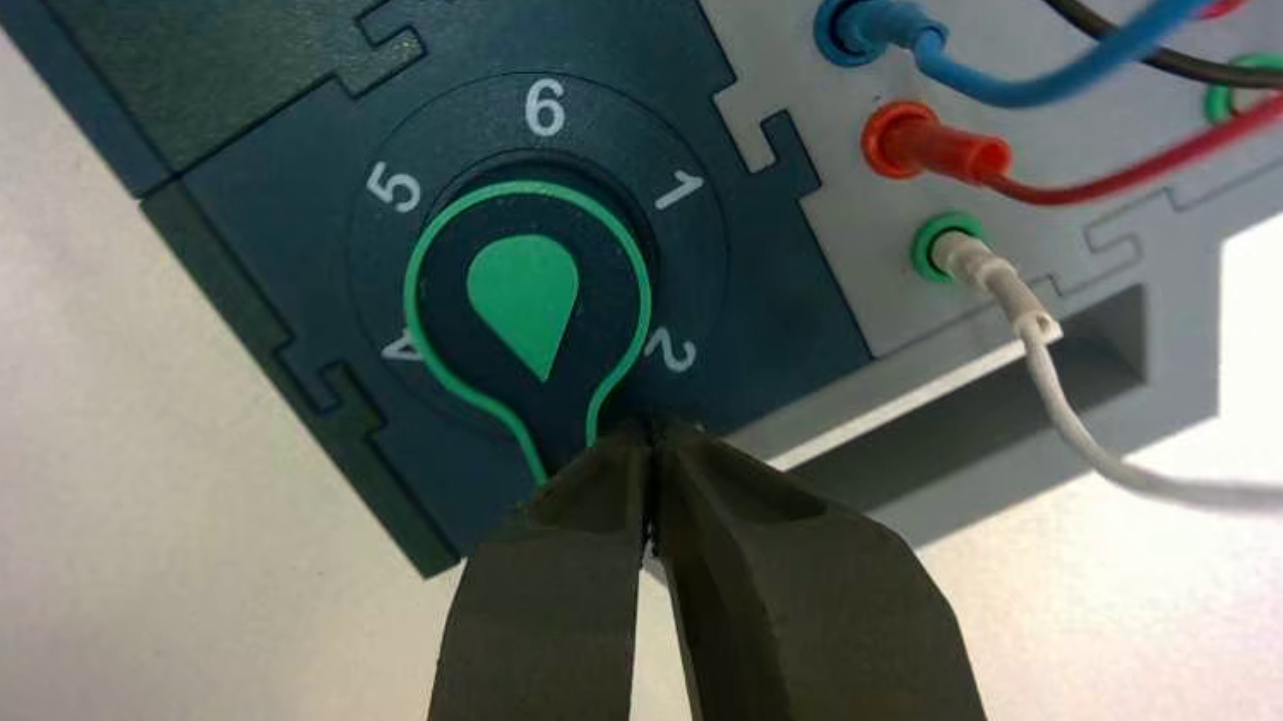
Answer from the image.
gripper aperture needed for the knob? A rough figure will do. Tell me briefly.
42 mm wide.
